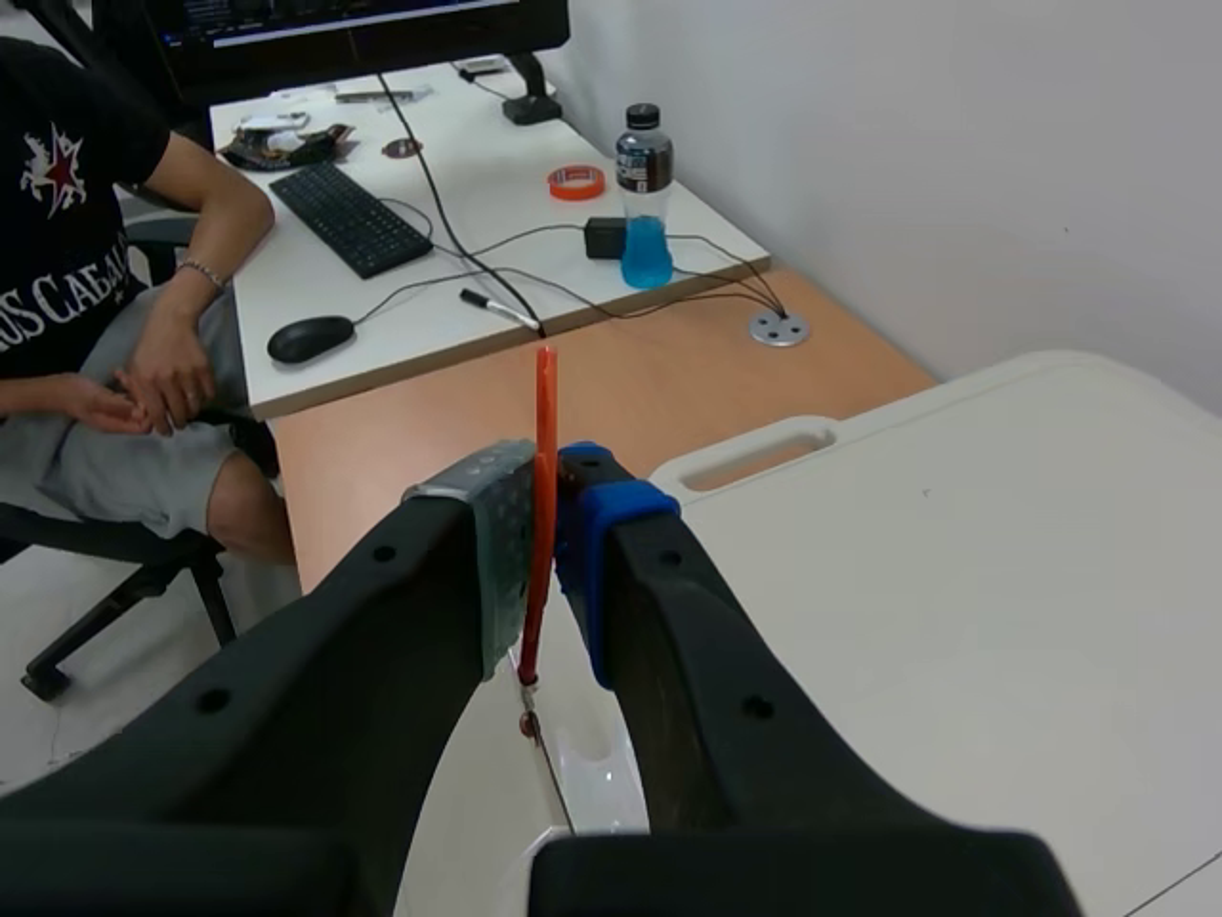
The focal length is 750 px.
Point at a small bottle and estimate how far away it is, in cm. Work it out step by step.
Pixel: (642, 151)
Endpoints: (645, 106), (645, 289)
Apparent size = 289 - 106 = 183 px
True size: about 22.2 cm
Depth = focal length * true size / apparent size = 750 * 22.2 / 183 = 91.0 cm
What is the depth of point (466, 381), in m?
0.865
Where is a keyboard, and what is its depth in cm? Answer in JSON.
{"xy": [358, 228], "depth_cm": 109.7}
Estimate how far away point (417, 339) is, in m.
0.910
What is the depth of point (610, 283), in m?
0.982
